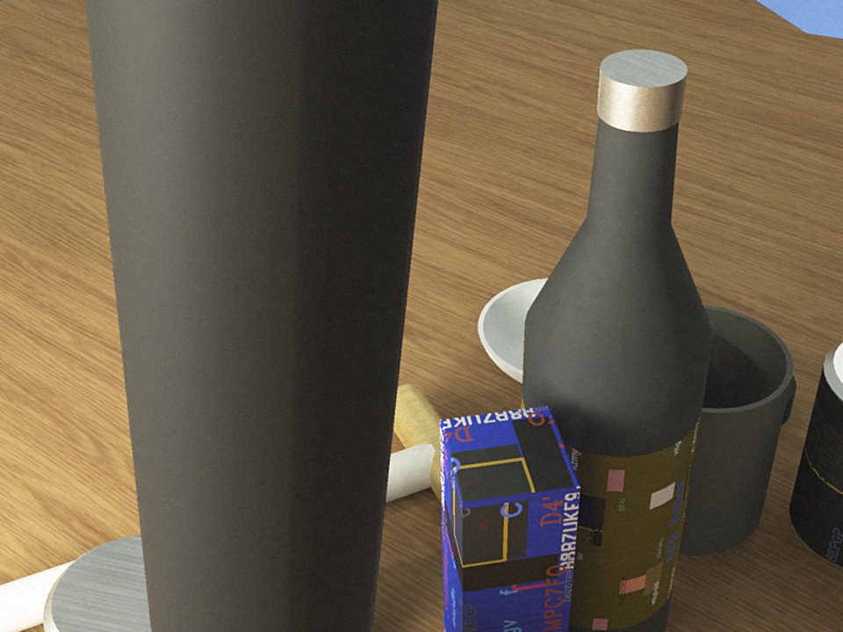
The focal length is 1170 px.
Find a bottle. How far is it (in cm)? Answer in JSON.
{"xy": [625, 354], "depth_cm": 44.3}
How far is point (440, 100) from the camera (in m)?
1.045
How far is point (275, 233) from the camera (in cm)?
19.6
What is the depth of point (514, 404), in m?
0.719
